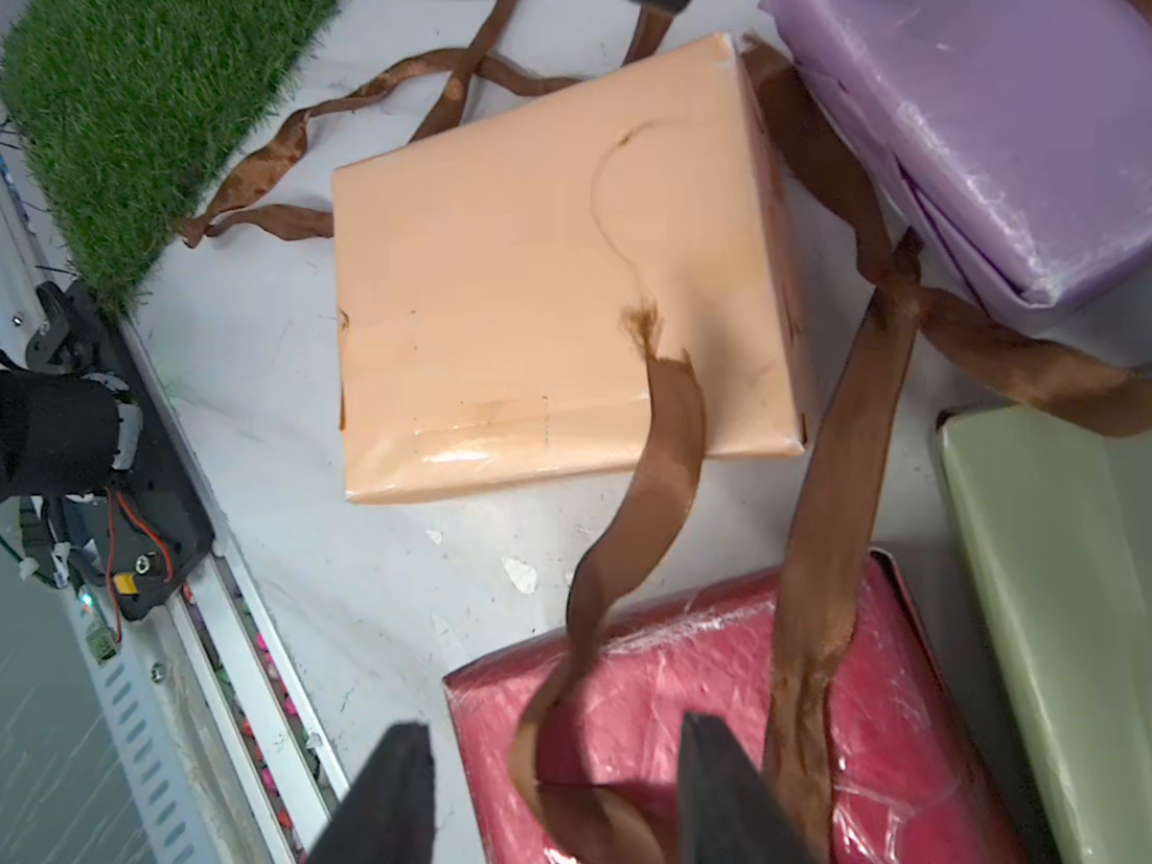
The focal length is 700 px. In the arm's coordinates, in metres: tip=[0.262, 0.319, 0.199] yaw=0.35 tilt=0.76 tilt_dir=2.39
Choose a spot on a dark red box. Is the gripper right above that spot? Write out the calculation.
Dark red box: pixel (891, 831)
Going straight down, the gripper lands at: (707, 637)
Gap right in the image ≈ 0.043 m
Gap up in the image ≈ -0.038 m
Image right, in the arm's axes = (cos(yaw), sin(yaw)) = (cos(0.35), sin(0.35)) = (0.939, 0.343)
Image up, in the arm's axes = (-sin(yaw), cos(yaw)) = (-0.343, 0.939)
Move = gap right × image right + gap up × image up = 0.043 × (0.939, 0.343) + (-0.038) × (-0.343, 0.939) = (0.053, -0.021) m
Goal = tip + move = (0.262, 0.319) + (0.053, -0.021) = (0.315, 0.298) m
Length of the move = √(0.053² + (-0.021)²) = 0.057 m
Lined up (within 0.02 m)? 0.057 ≥ 0.02, so no
